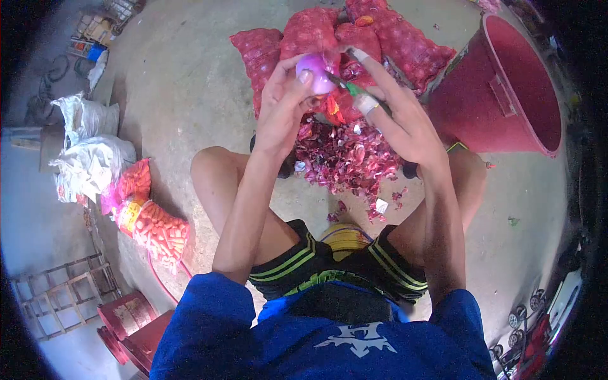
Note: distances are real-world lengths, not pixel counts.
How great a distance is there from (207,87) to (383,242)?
1078 mm

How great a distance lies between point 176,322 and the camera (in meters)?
0.200

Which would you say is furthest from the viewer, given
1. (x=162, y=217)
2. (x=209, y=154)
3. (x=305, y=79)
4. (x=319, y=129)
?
(x=162, y=217)

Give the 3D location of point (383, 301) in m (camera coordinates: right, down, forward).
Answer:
(0.179, 0.228, 0.328)

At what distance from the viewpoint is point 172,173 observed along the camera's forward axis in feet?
3.107

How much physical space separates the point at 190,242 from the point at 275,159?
95.8 centimetres

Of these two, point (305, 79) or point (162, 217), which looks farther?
point (162, 217)

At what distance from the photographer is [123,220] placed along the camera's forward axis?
73.2 centimetres

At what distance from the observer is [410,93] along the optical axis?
0.189m

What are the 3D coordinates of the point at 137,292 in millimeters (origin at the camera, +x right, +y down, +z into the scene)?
(-1510, 968, 1190)

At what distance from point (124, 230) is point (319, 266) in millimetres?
1078

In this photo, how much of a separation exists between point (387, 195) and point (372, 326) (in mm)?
632

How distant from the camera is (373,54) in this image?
2.109 ft

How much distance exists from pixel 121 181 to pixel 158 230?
1.328 feet

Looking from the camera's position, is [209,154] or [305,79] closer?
[305,79]

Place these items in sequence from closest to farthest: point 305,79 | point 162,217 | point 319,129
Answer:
point 305,79 → point 319,129 → point 162,217

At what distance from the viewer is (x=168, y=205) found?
1.002 m

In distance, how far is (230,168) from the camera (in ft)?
1.083

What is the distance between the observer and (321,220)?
0.821 metres

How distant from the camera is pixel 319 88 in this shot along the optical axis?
215 mm

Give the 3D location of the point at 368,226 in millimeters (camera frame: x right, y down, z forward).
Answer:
(303, 152, 777)

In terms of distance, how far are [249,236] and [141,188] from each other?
0.991m
